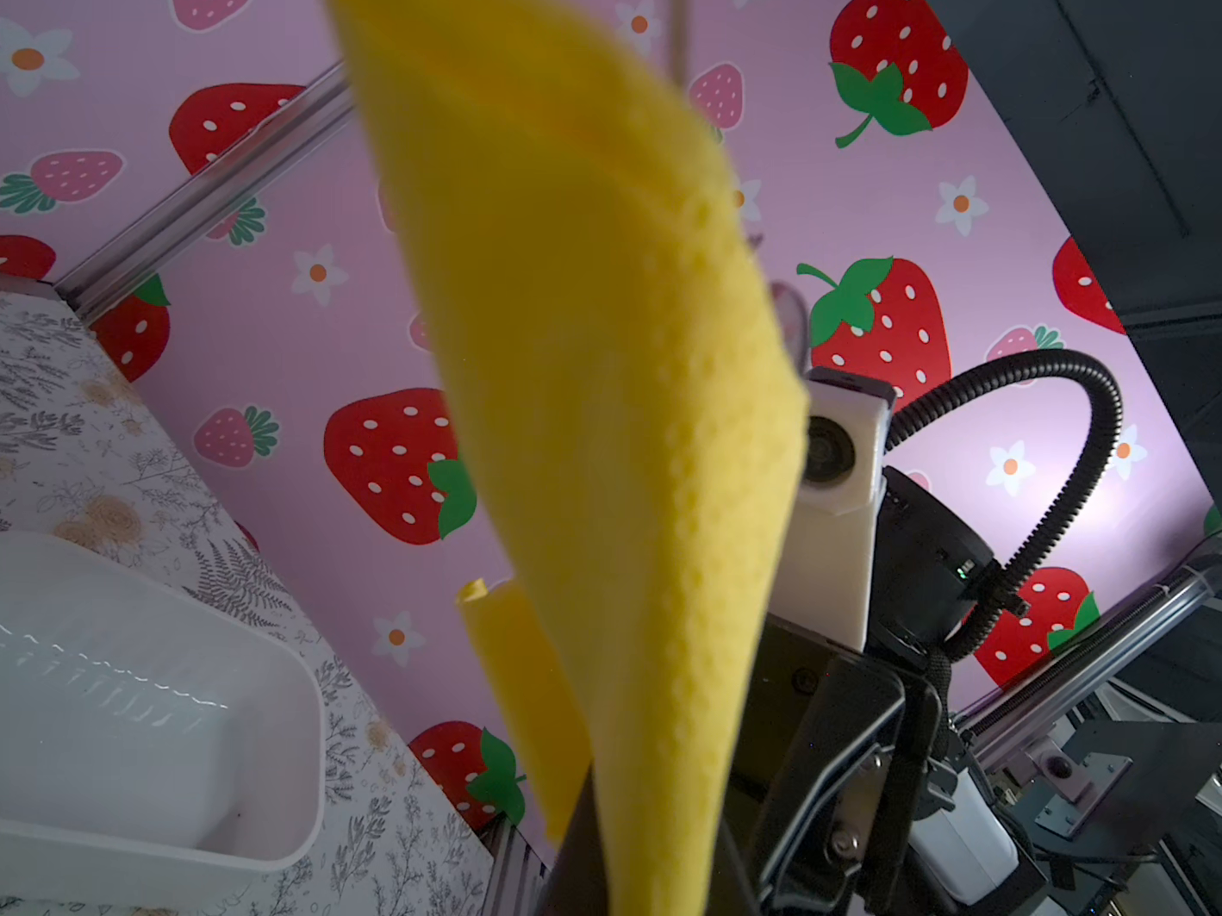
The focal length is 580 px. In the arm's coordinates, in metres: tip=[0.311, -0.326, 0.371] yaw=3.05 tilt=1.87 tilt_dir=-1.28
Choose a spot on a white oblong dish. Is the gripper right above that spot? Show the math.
White oblong dish: pixel (94, 847)
Going straight down, the gripper lands: below the image
Error right in the image ≈ -0.063 m
Error up in the image ≈ 0.193 m
Image right, in the arm's axes = (cos(yaw), sin(yaw)) = (cos(3.05), sin(3.05)) = (-0.996, 0.091)
Image up, in the arm's axes = (-sin(yaw), cos(yaw)) = (-0.091, -0.996)
Move = error right × image right + error up × image up = -0.063 × (-0.996, 0.091) + 0.193 × (-0.091, -0.996) = (0.045, -0.198) m
Target = tip + move = (0.311, -0.326) + (0.045, -0.198) = (0.356, -0.524) m
Distance to move = √(0.045² + (-0.198)²) = 0.203 m
Lined up (within 0.02 m)? 0.203 ≥ 0.02, so no
